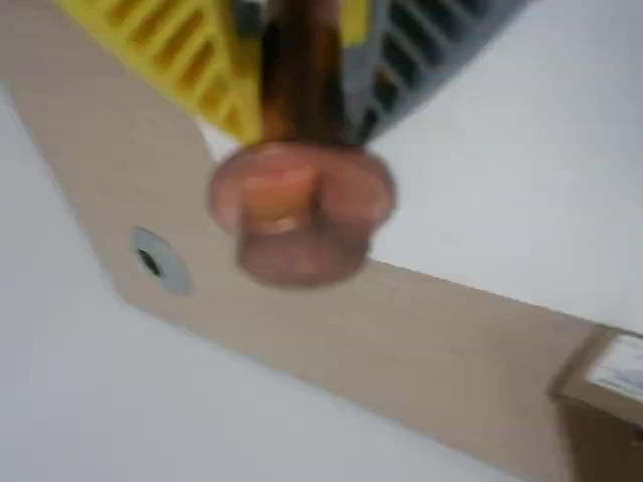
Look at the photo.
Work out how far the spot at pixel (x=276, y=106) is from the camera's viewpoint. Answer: 8.9 centimeters
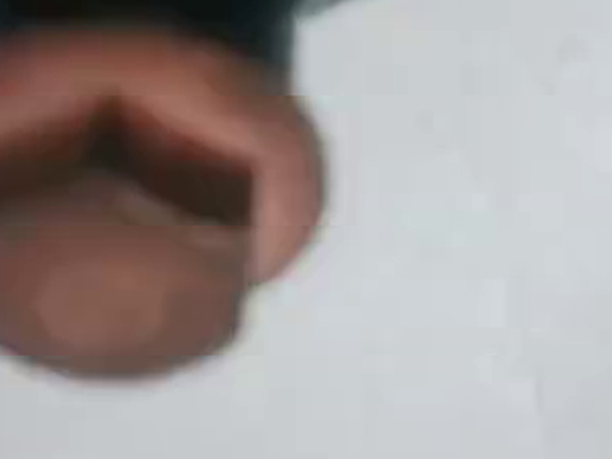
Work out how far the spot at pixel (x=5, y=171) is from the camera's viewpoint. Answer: 10.0 centimeters
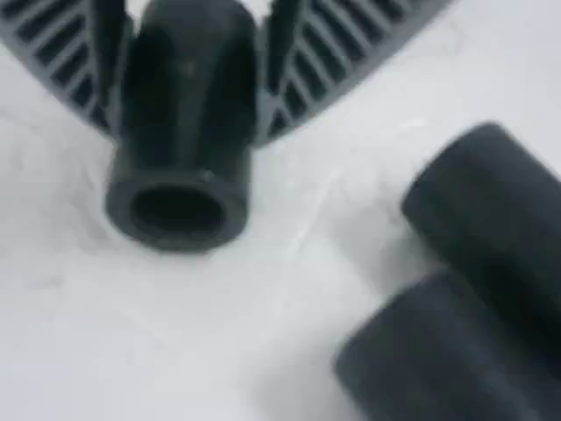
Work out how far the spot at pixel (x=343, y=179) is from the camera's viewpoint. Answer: 12.1 centimeters
